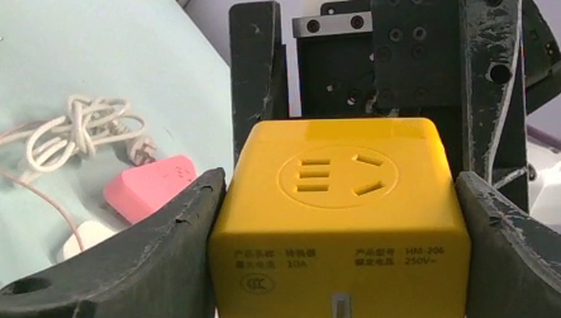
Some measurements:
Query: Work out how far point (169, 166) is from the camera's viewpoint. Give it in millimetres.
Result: 650 millimetres.
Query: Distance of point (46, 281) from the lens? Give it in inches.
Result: 3.3 inches.
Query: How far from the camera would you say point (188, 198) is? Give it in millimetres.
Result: 126 millimetres.
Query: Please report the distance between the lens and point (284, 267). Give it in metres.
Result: 0.126 metres.
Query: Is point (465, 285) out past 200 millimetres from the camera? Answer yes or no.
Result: No.
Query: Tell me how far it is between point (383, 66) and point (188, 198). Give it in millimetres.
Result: 127 millimetres.
